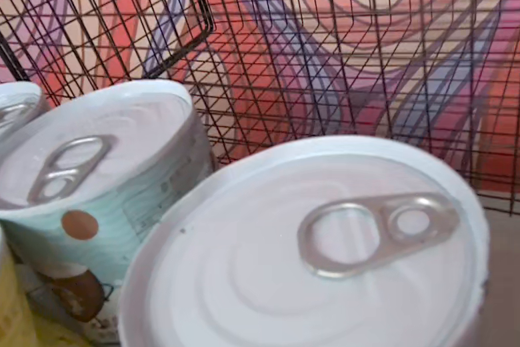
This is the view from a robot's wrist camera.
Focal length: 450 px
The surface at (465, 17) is 0.0cm above the shelf.
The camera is 12.4cm above the shelf.
